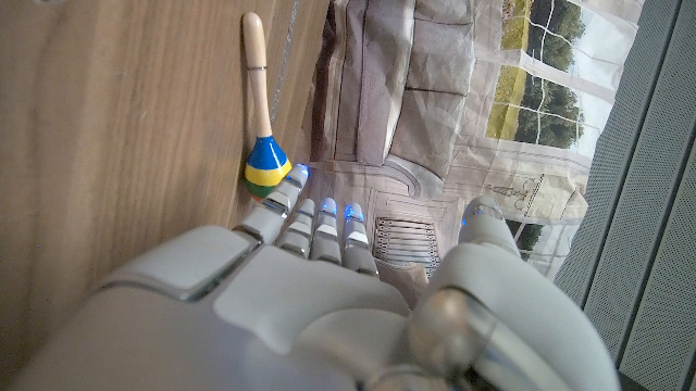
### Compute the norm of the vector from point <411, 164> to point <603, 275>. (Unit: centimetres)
roughly 129.2 centimeters

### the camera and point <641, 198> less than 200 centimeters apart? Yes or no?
yes

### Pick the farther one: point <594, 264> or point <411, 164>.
point <594, 264>

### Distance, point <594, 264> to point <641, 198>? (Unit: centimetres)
roughly 35.1 centimeters

